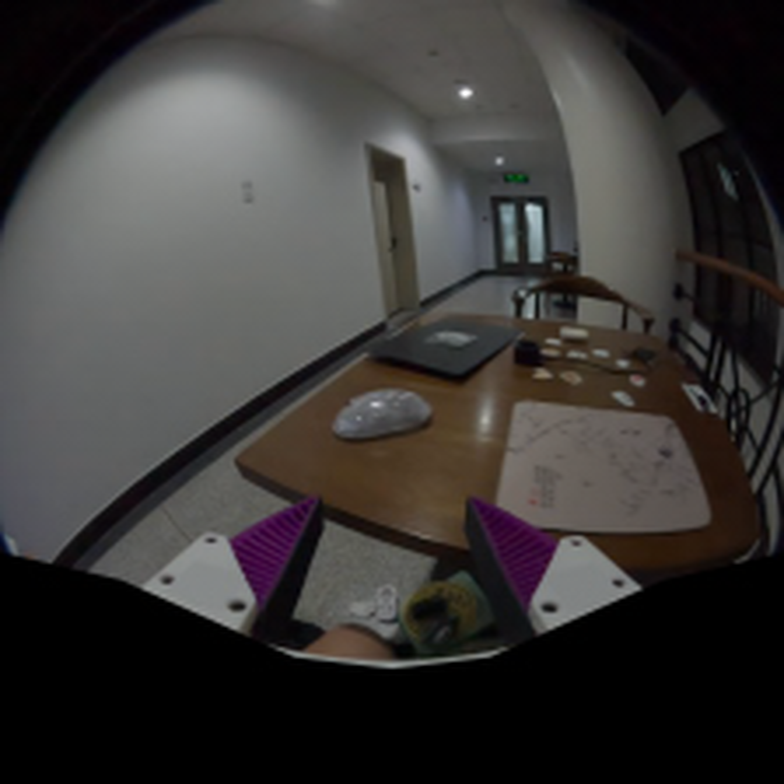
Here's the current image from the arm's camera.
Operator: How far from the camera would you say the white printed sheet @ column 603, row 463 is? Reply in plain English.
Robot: The white printed sheet sits about 252 mm away.
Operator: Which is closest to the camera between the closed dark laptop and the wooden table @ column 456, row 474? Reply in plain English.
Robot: The wooden table sits closer.
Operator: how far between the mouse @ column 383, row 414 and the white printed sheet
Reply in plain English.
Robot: Around 258 mm, point to point.
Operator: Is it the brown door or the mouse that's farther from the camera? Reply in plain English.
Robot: The more distant is the brown door.
